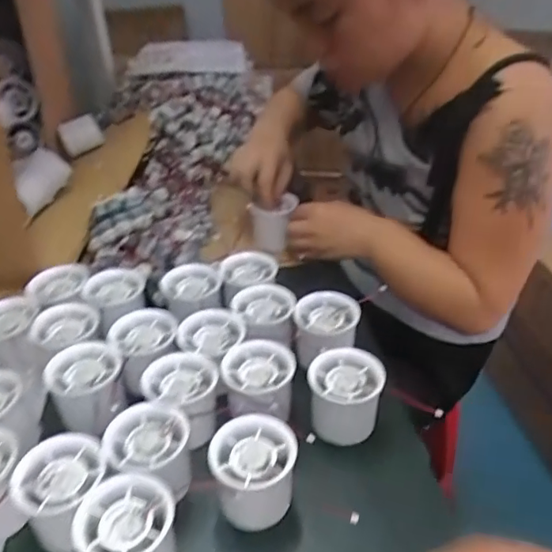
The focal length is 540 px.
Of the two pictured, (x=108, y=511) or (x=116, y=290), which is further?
(x=116, y=290)

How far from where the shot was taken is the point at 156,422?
0.38 meters

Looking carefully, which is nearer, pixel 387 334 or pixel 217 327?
pixel 217 327

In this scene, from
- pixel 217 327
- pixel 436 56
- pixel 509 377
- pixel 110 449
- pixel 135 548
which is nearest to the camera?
pixel 135 548

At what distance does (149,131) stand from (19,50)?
0.20 meters

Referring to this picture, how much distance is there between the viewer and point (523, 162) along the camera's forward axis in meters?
0.50

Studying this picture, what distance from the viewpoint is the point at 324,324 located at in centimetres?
48.0

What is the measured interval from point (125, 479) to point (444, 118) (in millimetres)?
435

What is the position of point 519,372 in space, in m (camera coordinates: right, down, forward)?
(0.502, 0.198, 1.106)

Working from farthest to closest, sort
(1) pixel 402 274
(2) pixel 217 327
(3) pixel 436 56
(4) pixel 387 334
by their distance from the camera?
(4) pixel 387 334 → (3) pixel 436 56 → (1) pixel 402 274 → (2) pixel 217 327

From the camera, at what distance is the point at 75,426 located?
425 millimetres

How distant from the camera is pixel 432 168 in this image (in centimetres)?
55.8

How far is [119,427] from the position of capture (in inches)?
14.79

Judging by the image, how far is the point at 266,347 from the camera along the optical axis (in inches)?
17.41

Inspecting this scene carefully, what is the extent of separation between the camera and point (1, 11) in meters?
0.71

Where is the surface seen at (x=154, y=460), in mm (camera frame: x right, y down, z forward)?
(-81, 123, 357)

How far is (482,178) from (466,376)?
0.35m

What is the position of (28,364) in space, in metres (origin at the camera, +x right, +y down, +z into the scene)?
(-0.212, 0.076, 0.461)

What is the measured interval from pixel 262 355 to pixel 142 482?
14.3 cm

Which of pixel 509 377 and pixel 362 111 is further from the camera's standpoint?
pixel 509 377

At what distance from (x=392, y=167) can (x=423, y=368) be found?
303 millimetres

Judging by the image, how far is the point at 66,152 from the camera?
0.83 meters

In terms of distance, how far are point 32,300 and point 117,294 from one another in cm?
7.6
